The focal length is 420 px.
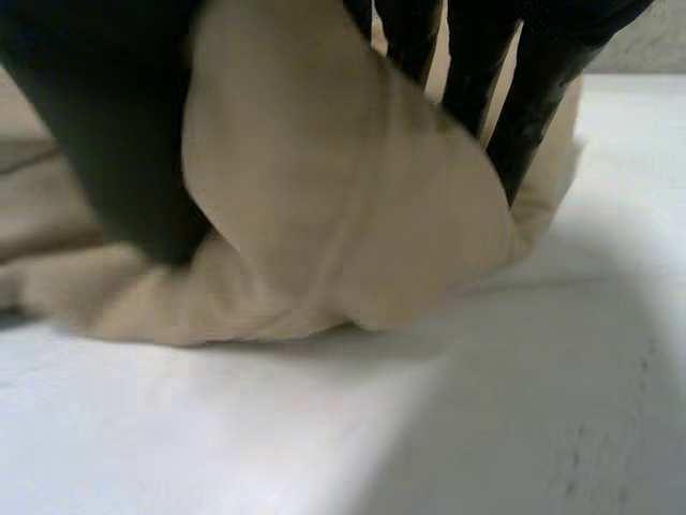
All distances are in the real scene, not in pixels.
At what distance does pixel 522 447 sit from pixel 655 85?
1.504ft

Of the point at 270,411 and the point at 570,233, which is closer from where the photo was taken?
the point at 270,411

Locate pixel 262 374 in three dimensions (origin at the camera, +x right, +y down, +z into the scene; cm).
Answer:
(-1.8, 2.9, 10.1)

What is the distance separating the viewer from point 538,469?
0.244ft

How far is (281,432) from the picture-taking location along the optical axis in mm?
86

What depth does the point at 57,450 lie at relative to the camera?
0.282ft

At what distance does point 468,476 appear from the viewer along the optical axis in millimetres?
74

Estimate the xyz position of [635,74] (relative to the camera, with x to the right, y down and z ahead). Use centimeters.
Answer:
(34.1, -20.7, 48.2)

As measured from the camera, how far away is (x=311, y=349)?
0.352 ft

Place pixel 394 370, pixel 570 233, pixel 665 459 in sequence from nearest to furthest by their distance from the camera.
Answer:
1. pixel 665 459
2. pixel 394 370
3. pixel 570 233

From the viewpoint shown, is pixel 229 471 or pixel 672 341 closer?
pixel 229 471

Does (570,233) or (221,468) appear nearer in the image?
(221,468)

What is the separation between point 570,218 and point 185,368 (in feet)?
0.466

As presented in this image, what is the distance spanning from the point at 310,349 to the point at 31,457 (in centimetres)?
6.2

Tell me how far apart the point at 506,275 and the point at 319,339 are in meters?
0.061

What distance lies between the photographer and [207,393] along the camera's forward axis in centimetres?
9.6

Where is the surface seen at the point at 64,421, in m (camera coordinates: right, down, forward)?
(-0.060, 0.036, 0.091)

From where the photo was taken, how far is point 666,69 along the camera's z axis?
1.536ft

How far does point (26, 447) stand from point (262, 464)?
5.1cm

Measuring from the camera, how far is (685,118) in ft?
0.899

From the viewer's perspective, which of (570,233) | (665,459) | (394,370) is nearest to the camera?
(665,459)

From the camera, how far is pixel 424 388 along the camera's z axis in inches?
3.63

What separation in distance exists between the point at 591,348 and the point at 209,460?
0.291ft
